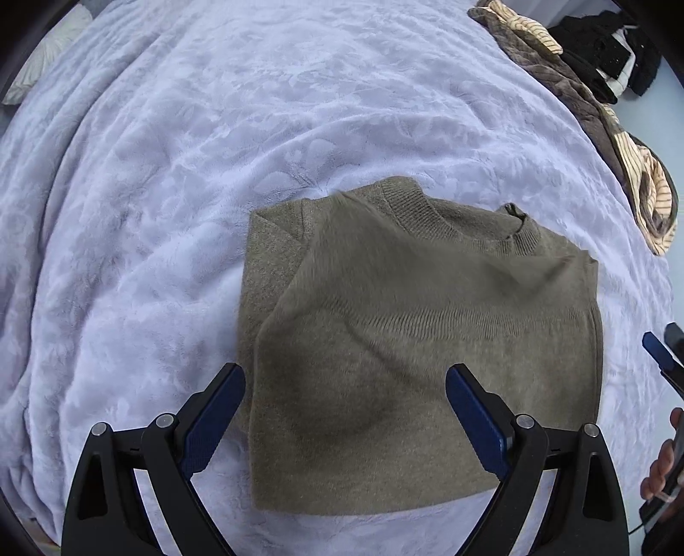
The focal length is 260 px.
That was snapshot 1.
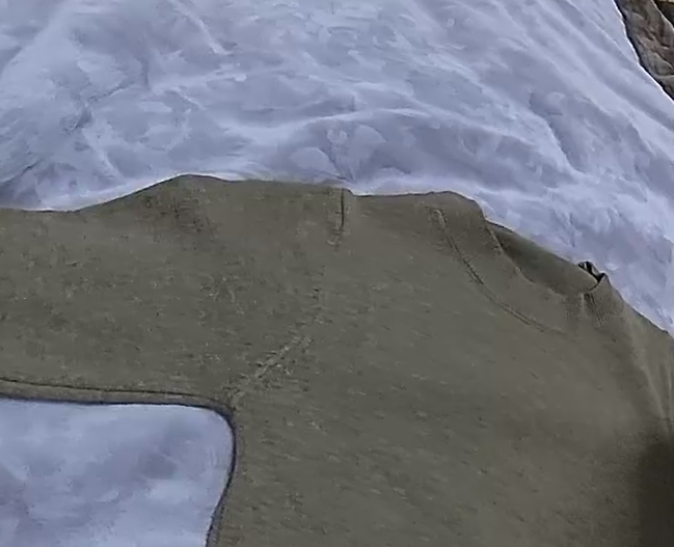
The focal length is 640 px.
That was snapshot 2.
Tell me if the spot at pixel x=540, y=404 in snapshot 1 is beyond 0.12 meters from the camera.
Yes.
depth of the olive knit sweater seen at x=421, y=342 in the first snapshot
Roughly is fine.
Approx. 0.19 meters.
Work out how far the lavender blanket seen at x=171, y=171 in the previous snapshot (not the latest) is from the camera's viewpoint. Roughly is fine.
Approx. 0.21 meters.
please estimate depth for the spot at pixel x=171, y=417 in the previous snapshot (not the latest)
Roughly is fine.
Approx. 0.07 meters.
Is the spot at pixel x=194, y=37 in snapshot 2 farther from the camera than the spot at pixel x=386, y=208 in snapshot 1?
Yes.
